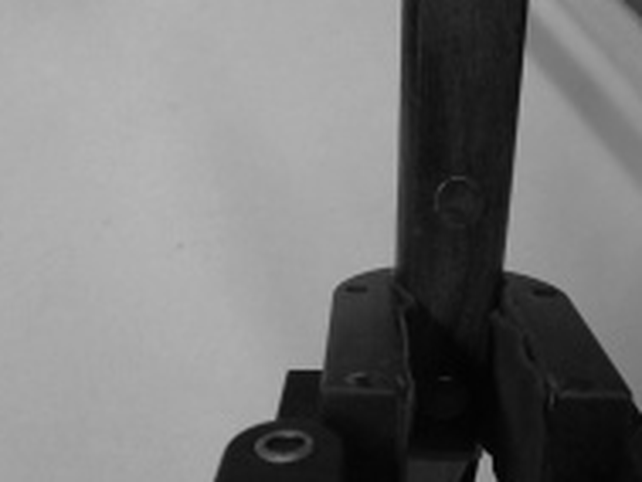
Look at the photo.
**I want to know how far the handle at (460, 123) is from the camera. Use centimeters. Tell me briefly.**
Somewhere near 7.7 cm.

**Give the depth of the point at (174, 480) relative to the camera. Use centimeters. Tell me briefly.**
Around 17.3 cm.

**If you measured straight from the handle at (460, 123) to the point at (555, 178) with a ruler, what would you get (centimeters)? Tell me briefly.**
My estimate is 11.4 cm.

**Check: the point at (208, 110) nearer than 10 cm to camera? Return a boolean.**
False

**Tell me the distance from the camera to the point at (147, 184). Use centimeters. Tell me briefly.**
It's roughly 20.2 cm from the lens.

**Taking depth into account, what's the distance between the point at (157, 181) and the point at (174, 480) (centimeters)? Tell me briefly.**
My estimate is 7.8 cm.

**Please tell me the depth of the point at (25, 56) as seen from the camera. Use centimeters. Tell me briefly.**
About 22.5 cm from the camera.

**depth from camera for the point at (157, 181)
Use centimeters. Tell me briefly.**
That's 20.2 cm.

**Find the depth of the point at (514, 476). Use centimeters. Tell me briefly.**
The point at (514, 476) sits about 7.7 cm away.

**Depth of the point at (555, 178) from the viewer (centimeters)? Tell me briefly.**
The depth is 18.2 cm.

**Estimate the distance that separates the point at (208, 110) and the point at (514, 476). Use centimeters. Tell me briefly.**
I'd say 15.2 cm.

